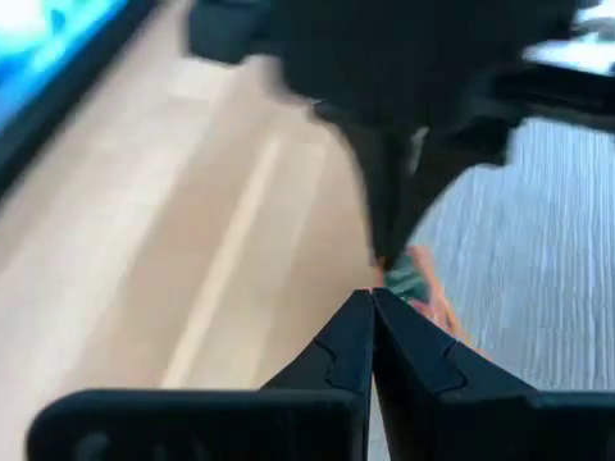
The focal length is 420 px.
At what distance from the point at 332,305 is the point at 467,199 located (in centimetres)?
11.7

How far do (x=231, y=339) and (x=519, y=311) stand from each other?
16.0 cm

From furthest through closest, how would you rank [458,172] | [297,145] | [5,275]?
[297,145]
[5,275]
[458,172]

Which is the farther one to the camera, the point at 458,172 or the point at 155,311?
the point at 155,311

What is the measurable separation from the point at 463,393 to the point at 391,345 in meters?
0.026

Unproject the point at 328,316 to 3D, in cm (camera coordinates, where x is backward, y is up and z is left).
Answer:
(-22.8, -4.8, -1.2)

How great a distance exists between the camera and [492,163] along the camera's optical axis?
0.141m

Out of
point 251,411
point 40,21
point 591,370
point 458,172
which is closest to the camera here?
point 251,411

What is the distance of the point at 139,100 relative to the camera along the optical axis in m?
0.326

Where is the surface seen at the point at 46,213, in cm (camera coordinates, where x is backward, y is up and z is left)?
(-27.1, 1.1, 16.3)

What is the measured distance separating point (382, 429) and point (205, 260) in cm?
13.5

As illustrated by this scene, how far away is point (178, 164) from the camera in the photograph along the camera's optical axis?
291 mm

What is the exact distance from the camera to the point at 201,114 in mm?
316

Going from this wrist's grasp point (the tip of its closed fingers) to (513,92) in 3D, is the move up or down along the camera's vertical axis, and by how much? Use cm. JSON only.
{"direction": "up", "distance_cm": 6.5}

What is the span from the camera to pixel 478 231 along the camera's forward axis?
255 mm

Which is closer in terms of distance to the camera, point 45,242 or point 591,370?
point 591,370

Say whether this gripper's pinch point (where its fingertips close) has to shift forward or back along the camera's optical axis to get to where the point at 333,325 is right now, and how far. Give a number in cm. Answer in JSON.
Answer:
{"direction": "back", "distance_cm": 2.9}

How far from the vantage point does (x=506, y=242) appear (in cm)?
25.0

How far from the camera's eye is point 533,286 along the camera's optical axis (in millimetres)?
234

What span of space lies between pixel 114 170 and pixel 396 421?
268mm

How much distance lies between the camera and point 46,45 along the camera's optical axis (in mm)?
359

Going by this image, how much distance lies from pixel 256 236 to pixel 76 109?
182 mm

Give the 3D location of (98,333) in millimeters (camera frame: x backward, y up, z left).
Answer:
(-227, -55, 111)

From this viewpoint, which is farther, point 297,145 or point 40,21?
point 40,21

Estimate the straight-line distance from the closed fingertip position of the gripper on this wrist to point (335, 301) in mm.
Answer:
126

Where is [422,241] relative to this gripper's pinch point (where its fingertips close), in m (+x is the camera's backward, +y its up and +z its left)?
(-0.144, 0.013, -0.054)

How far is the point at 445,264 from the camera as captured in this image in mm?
244
